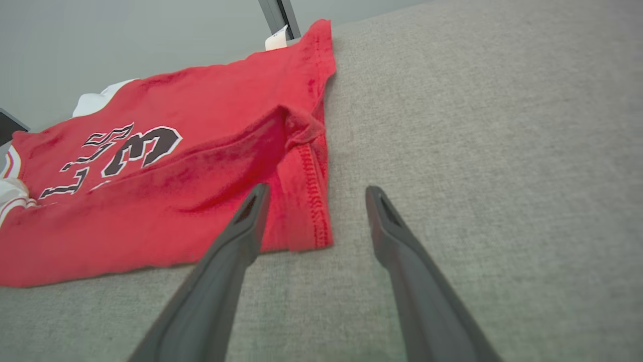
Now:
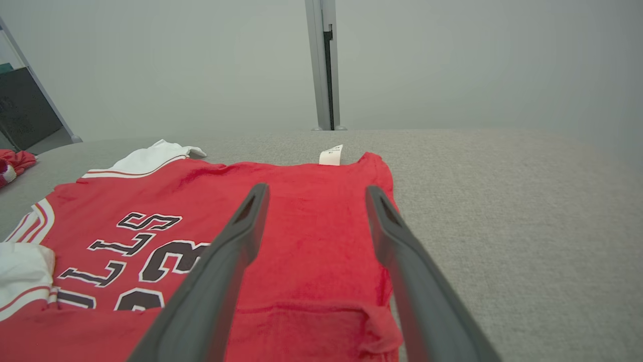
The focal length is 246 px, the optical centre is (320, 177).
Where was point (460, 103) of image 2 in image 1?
out of view
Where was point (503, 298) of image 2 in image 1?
[498, 230]
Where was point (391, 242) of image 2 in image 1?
on the gripper
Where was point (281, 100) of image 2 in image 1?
[223, 26]
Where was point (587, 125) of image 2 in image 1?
out of view
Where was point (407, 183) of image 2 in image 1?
[359, 86]
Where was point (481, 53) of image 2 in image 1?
out of view
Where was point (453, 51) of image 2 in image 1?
out of view
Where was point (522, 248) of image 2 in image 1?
[528, 144]
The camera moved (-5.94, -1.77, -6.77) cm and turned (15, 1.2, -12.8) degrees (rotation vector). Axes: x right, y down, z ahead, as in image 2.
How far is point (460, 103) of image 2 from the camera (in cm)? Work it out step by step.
Same point in image 1: out of view, so can't triangulate
Estimated depth ≈ 61.7 cm
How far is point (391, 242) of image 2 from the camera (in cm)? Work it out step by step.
Same point in image 1: it moves with the camera, so can't triangulate
Estimated depth ≈ 8.0 cm
